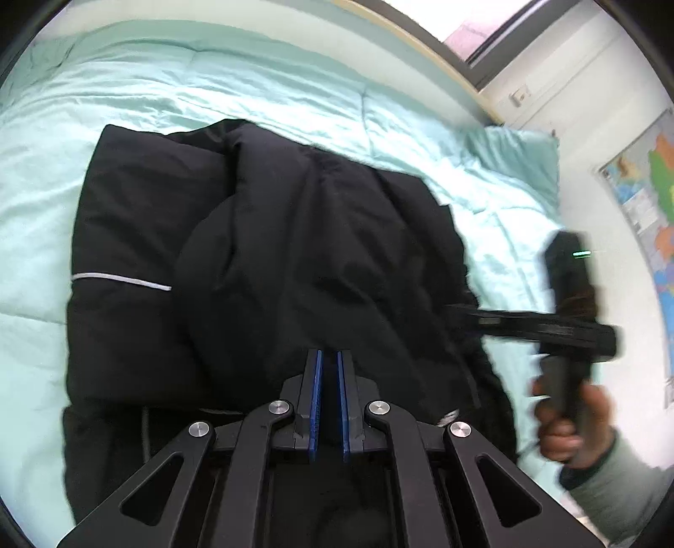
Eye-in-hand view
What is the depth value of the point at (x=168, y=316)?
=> About 12.9cm
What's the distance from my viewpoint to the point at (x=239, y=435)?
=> About 6.1cm
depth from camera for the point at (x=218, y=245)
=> About 13.1cm
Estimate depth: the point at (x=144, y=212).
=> About 13.7cm
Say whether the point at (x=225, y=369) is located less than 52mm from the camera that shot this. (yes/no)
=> No
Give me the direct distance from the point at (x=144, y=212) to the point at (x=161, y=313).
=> About 7.3cm
